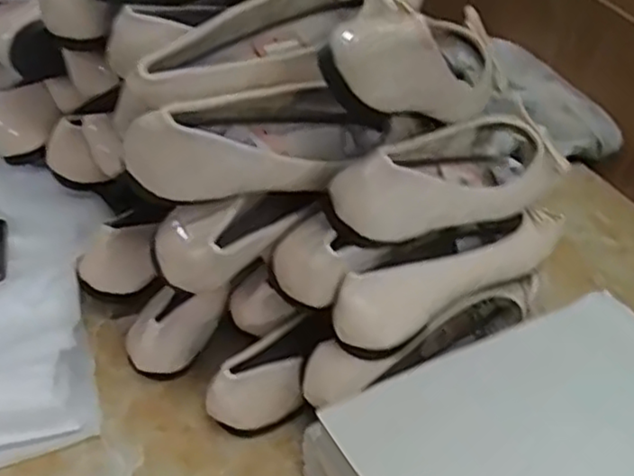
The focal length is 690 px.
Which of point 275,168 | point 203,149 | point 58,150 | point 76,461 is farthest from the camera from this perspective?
point 58,150

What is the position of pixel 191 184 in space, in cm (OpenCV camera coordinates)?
(-7.3, -3.1, 40.3)

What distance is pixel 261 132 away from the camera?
0.451 m

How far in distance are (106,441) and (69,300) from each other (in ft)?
0.367

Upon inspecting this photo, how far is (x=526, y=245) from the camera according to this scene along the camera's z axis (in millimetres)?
545

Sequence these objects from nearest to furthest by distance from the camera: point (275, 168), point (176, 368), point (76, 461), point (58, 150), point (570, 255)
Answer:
point (275, 168) < point (76, 461) < point (176, 368) < point (58, 150) < point (570, 255)

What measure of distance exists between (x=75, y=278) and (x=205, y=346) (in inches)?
4.53

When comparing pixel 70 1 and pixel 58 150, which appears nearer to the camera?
pixel 70 1

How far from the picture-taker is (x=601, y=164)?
872 mm

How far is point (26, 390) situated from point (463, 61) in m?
0.406

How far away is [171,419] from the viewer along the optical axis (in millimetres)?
515

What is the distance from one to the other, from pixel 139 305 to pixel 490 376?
28.3 centimetres

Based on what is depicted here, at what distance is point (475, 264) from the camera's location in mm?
513

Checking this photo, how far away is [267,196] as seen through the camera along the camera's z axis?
17.84 inches

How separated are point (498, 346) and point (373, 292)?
0.095 metres

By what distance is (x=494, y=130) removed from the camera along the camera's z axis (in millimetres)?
539

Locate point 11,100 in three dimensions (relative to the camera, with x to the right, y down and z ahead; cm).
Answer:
(-27.3, -12.2, 61.5)

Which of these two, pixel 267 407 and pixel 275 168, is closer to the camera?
pixel 275 168

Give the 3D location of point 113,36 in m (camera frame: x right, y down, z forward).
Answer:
(-0.143, -0.141, 0.484)

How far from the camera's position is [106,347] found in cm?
55.6

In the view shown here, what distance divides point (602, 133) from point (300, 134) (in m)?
0.531

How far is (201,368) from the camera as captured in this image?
551mm

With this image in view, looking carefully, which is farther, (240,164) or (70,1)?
(70,1)
